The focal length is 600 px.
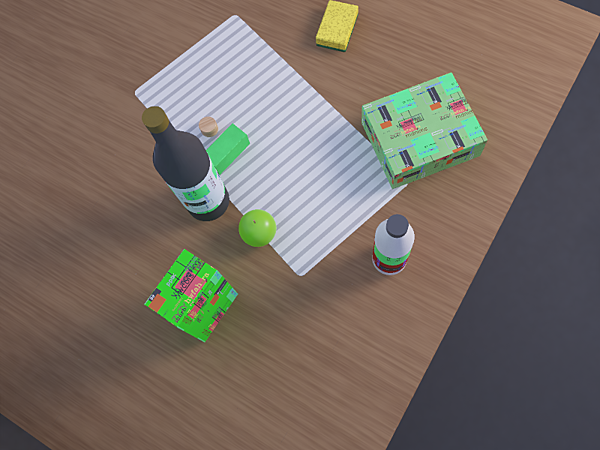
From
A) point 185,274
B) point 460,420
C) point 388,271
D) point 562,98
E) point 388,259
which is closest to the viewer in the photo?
point 185,274

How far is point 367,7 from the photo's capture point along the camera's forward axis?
113.3 centimetres

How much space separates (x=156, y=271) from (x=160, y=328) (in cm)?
9.5

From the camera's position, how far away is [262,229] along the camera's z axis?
0.953 metres

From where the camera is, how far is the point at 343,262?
38.65 inches

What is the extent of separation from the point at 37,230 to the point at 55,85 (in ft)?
0.948

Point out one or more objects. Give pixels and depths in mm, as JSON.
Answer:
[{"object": "box", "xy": [422, 130], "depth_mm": 976}, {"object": "sponge", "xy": [337, 25], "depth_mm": 1096}, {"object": "bottle", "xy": [186, 167], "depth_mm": 835}]

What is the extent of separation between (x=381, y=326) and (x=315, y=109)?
1.325ft

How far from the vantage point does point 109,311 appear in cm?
98.8

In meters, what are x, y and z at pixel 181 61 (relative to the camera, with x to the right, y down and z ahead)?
(-0.225, -0.310, 1.129)

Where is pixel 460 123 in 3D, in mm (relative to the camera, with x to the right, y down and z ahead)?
(262, -166, 974)

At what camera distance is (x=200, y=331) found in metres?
0.907

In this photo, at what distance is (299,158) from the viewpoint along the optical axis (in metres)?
1.046

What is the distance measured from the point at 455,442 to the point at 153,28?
128.5 centimetres

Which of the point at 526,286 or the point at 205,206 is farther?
the point at 526,286

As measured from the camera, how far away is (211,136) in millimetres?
1069

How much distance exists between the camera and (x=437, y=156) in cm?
95.9

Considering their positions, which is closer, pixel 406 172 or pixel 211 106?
pixel 406 172
